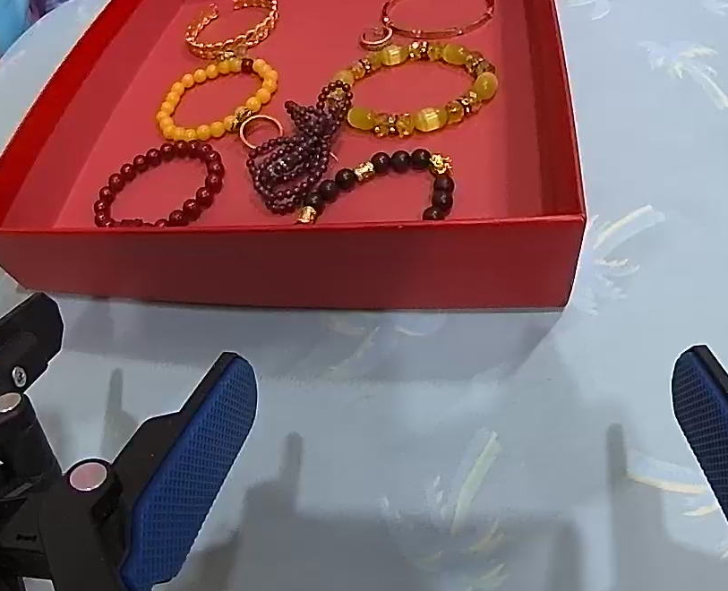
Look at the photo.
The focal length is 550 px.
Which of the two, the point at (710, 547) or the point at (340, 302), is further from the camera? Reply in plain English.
That's the point at (340, 302).
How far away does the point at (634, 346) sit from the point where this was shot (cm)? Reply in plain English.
It's about 16.3 centimeters away.
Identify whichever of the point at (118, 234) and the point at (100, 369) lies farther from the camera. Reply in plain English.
The point at (100, 369) is further away.
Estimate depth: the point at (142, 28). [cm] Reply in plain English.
Roughly 29.7 centimeters from the viewpoint.
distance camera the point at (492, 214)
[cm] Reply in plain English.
I'd say 19.8 centimeters.
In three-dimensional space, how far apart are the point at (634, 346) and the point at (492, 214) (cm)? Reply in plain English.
approx 7.1 centimeters
